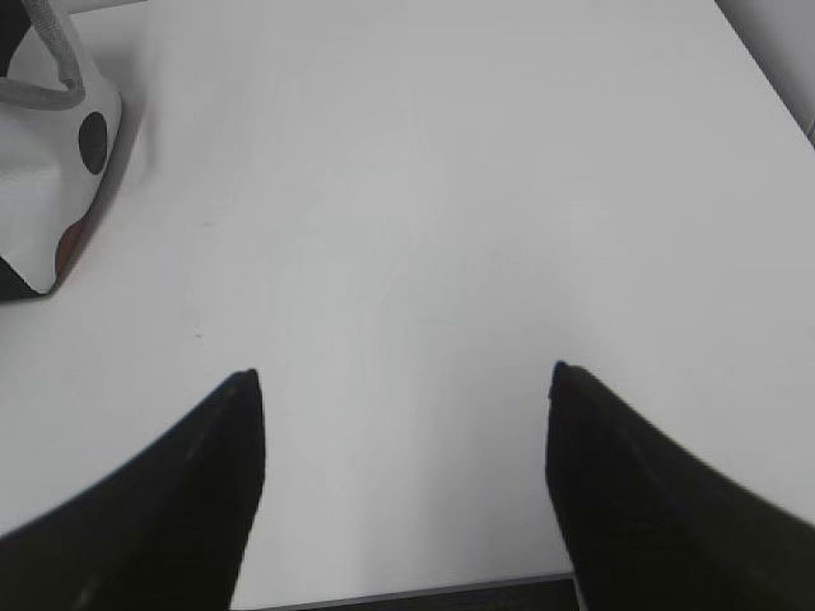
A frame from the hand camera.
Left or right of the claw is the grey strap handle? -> left
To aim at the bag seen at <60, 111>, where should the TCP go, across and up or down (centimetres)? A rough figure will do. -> left by 23 centimetres, then up by 0 centimetres
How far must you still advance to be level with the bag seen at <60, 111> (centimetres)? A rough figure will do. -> 35 centimetres
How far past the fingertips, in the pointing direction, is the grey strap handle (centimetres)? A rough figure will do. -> 30 centimetres
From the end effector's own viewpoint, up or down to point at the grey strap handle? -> up
